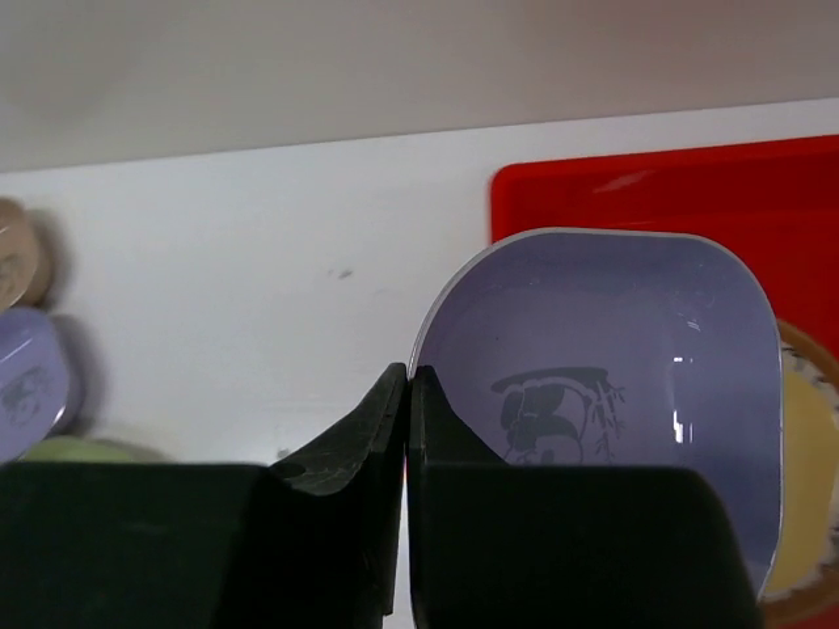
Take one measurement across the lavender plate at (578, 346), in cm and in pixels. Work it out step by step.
True size ≈ 11.4 cm
Opposite edges: (460, 272), (780, 441)
Apparent size = √((780 − 460)² + (441 − 272)²) = 362 px
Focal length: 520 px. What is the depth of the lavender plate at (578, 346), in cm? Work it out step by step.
Distance from the camera = focal length × true size ÷ apparent size = 520 × 11.4 ÷ 362 = 16.4 cm
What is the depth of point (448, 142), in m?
0.489
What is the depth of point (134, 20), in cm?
38.4
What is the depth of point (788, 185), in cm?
37.5
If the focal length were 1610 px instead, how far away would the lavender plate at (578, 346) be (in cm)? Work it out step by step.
Distance from the camera = focal length × true size ÷ apparent size = 1610 × 11.4 ÷ 362 = 50.7 cm
